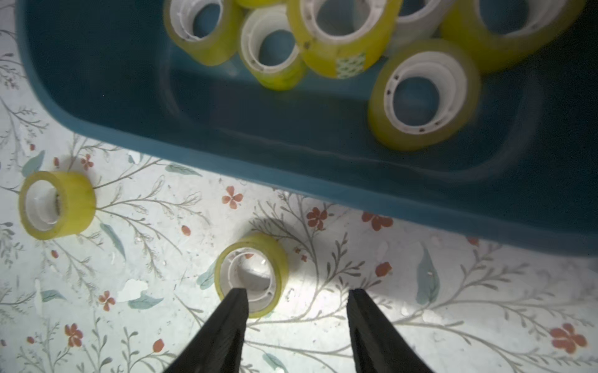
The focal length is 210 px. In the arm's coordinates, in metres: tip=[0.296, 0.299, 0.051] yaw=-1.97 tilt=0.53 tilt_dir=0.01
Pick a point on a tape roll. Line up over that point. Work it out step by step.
Tape roll: at (433, 58)
Spot straight below the gripper: (310, 270)
Gap right in the picture ≈ 0.062 m
Gap up in the picture ≈ 0.106 m
Picture right, in the arm's axes = (cos(yaw), sin(yaw)) = (cos(-1.97), sin(-1.97)) = (-0.389, -0.921)
Picture up, in the arm's axes = (-sin(yaw), cos(yaw)) = (0.921, -0.389)
Move = gap right * picture right + gap up * picture up = 0.062 * (-0.389, -0.921) + 0.106 * (0.921, -0.389) = (0.074, -0.098) m
New position = tip + move = (0.296, 0.299) + (0.074, -0.098) = (0.370, 0.201) m
Distance to move = sqrt(0.074^2 + (-0.098)^2) = 0.123 m
Lined up before moving (within 0.02 m)? 0.123 >= 0.02, so no
